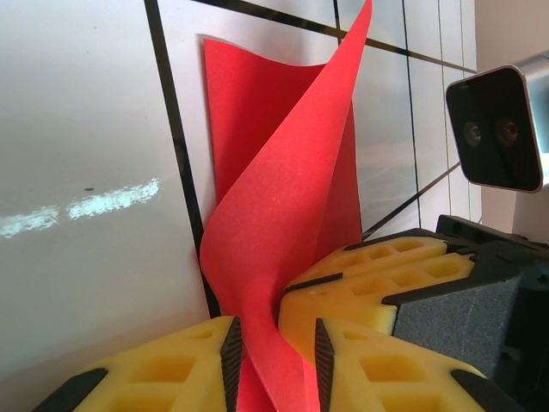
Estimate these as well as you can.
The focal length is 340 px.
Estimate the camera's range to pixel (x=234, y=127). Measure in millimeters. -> approximately 106 millimeters
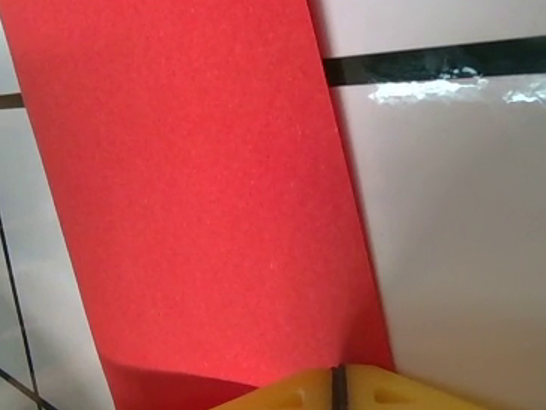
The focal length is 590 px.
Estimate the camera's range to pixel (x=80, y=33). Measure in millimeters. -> approximately 127 millimeters
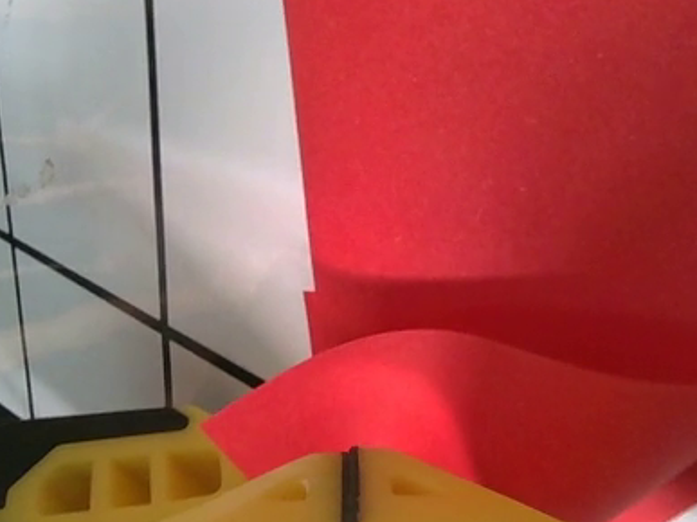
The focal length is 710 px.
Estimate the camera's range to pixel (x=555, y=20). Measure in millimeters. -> approximately 92 millimeters
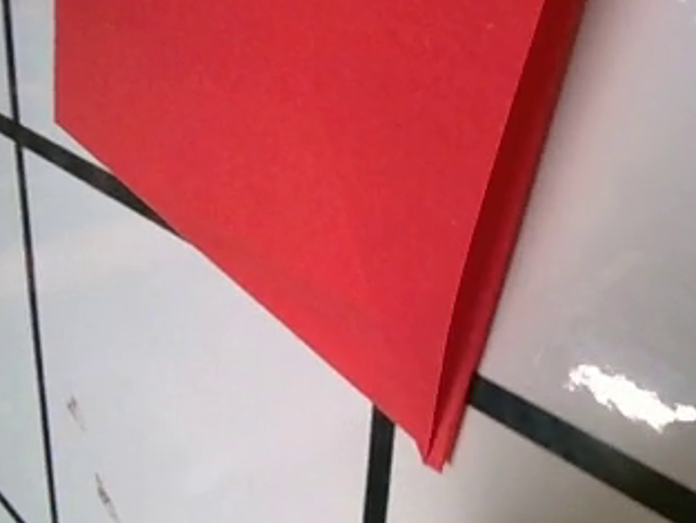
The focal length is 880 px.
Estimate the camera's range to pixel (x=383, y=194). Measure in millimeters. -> approximately 91 millimeters
